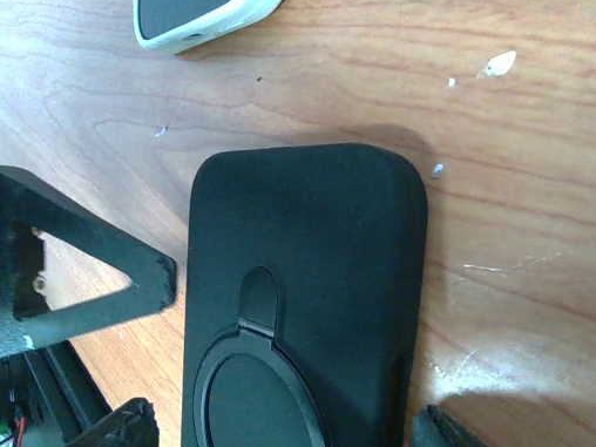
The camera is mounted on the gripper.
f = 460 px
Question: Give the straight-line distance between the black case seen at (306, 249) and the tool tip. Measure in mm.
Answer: About 37 mm straight-line.

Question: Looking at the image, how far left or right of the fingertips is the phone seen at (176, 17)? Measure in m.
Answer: I'd say 0.035 m left.

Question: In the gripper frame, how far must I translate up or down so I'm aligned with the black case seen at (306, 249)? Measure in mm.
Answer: Shift 28 mm up.

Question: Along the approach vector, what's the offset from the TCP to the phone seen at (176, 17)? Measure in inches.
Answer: The phone seen at (176, 17) is 3.6 in ahead.

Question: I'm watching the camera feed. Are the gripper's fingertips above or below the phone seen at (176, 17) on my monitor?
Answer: In the image, the gripper's fingertips are below the phone seen at (176, 17).

